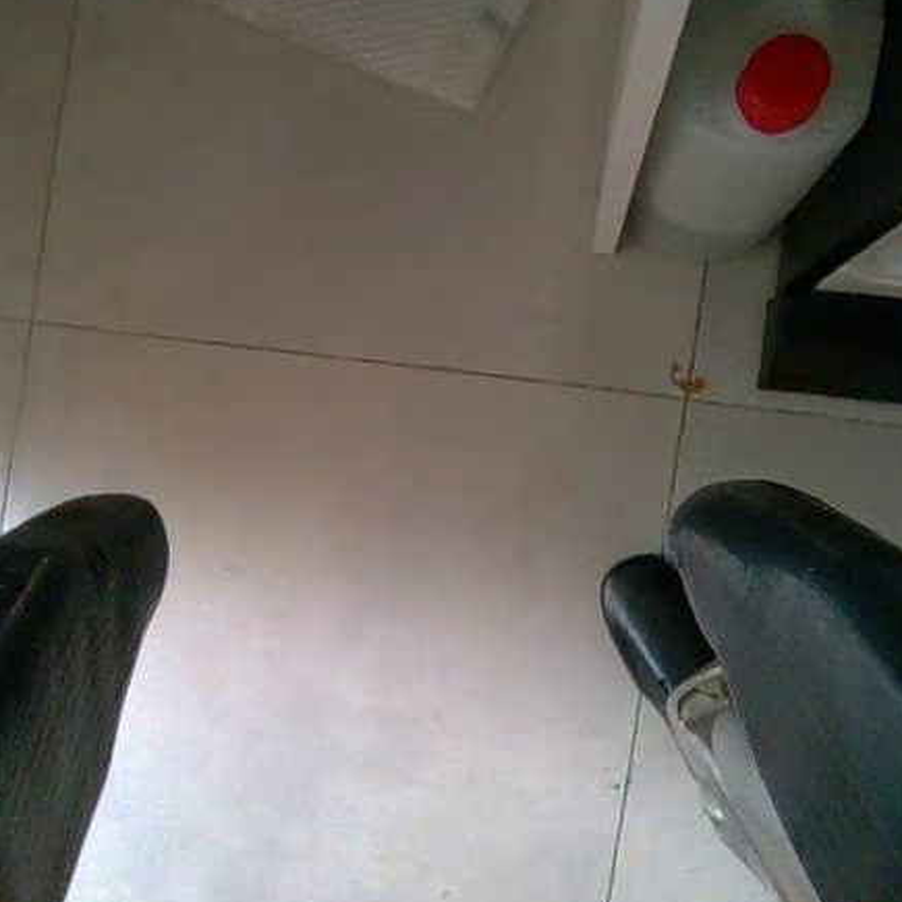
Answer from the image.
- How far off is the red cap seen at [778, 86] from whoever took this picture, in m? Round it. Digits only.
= 0.40
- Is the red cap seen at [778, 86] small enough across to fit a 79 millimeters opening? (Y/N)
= Y.
